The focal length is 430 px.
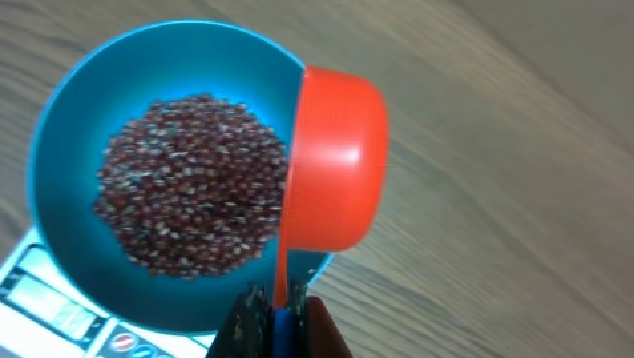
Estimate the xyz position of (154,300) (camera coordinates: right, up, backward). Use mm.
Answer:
(-90, -67, -237)

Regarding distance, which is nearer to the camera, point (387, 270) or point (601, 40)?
point (387, 270)

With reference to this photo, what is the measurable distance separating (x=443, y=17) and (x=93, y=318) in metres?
0.383

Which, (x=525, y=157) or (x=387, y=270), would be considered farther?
(x=525, y=157)

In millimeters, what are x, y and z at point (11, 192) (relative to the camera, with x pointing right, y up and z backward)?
(-207, -9, -280)

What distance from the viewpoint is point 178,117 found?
0.275 metres

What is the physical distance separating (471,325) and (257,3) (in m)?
0.324

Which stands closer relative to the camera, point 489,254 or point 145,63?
point 145,63

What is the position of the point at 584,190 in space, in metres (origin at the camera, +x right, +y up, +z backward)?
(0.258, -0.011, -0.431)

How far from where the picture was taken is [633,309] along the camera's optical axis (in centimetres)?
42.8

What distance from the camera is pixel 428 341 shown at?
359 millimetres

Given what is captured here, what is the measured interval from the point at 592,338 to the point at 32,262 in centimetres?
46.1

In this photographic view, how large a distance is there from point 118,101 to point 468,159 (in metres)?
0.294

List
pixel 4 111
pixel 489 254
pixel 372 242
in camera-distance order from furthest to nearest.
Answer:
1. pixel 489 254
2. pixel 372 242
3. pixel 4 111

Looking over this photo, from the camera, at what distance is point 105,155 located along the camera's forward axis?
0.848 ft

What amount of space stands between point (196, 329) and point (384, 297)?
7.11 inches

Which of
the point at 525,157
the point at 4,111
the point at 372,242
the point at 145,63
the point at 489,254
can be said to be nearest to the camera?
the point at 145,63

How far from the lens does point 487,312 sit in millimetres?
379

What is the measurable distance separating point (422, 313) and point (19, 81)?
35.2 cm

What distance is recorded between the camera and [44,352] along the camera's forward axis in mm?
262

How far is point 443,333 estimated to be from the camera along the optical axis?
0.363 meters

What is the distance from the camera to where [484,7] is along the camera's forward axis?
1.399 feet

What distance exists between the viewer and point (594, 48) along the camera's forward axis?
46.5cm
